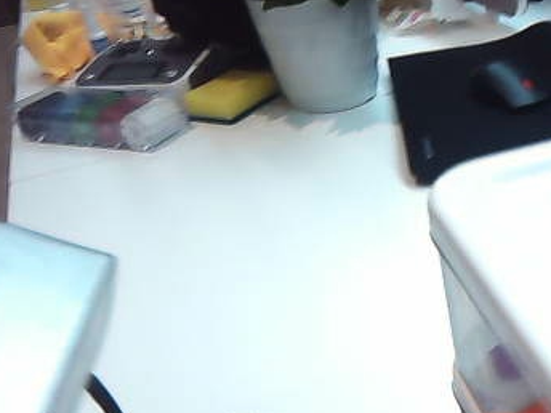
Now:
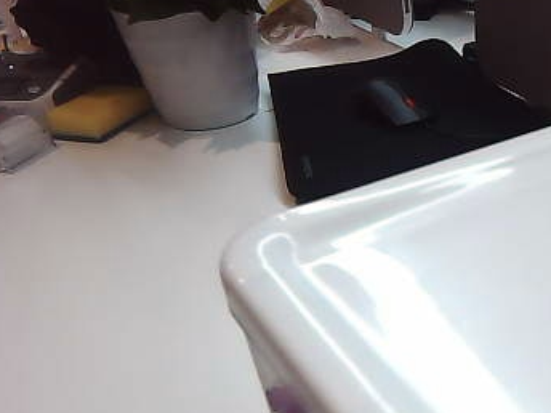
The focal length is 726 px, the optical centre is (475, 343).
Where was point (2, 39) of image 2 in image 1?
[141, 25]
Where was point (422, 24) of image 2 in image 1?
[535, 6]
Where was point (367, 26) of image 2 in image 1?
[481, 9]
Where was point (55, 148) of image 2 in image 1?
[191, 128]
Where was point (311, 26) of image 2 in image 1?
[426, 10]
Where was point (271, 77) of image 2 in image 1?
[391, 61]
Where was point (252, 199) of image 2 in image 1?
[377, 178]
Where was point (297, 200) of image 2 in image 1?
[420, 178]
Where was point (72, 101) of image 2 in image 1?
[206, 84]
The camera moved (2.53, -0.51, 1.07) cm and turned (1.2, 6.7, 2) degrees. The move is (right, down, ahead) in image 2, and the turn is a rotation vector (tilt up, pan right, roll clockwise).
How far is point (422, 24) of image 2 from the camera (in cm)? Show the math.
Same point in image 1: (535, 6)
Lens distortion: small
With the camera's turn undone = (535, 6) rotated by (-1.2, -6.7, -2) degrees = (438, 25)
Parallax in x = 438 - 422 = 16 px
Pixels from centre = 438 - 475 = -37 px
Depth = (focal length * move right - pixels from centre * move ahead) / parallax = (726 * 2.53 - (-37) * 1.07) / 16 = (1836.78 - (-39.59)) / 16 = 1876.37 / 16 = 117.3 cm
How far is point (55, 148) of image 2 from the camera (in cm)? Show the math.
Same point in image 1: (191, 128)
Lens distortion: small
With the camera's turn undone = (191, 128) rotated by (-1.2, -6.7, -2) degrees = (82, 145)
Parallax in x = 82 - 55 = 27 px
Pixels from centre = 82 - 475 = -393 px
Depth = (focal length * move right - pixels from centre * move ahead) / parallax = (726 * 2.53 - (-393) * 1.07) / 27 = (1836.78 - (-420.51)) / 27 = 2257.29 / 27 = 83.6 cm
